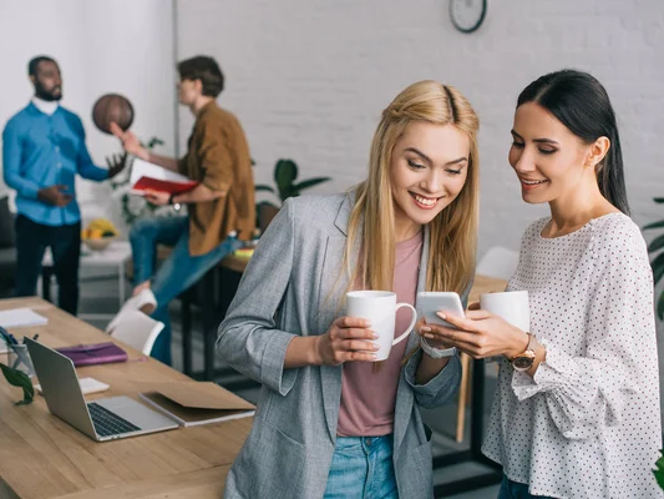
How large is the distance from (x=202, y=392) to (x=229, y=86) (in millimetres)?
4830

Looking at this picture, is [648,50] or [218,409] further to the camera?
[648,50]

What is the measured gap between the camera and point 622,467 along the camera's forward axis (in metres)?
1.48

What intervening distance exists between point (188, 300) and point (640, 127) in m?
2.37

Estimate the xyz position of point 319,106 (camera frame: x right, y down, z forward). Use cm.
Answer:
(-8, -92, 592)

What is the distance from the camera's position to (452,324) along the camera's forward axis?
53.5 inches

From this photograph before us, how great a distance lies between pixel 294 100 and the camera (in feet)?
20.3

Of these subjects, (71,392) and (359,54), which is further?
(359,54)

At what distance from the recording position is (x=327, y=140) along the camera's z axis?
584cm

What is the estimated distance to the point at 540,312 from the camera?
1505mm

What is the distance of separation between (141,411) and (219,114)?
7.76ft

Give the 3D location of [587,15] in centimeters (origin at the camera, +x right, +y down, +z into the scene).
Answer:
(112, -103, 408)

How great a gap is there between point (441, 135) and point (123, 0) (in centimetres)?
639

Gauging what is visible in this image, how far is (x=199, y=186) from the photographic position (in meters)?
4.29

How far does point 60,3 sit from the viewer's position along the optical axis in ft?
22.8

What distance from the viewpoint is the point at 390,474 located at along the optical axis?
1.59 m

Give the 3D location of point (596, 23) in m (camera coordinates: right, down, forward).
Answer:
(1.15, -0.99, 4.05)

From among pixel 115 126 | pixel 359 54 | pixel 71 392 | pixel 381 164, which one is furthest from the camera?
pixel 359 54

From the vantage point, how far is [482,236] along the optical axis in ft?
15.8

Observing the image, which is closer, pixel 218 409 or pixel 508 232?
pixel 218 409

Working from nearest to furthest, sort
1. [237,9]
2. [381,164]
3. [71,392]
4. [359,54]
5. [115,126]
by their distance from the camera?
[381,164] → [71,392] → [115,126] → [359,54] → [237,9]

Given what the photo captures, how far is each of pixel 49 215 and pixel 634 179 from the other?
9.88 ft

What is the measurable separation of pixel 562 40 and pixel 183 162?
1870 mm
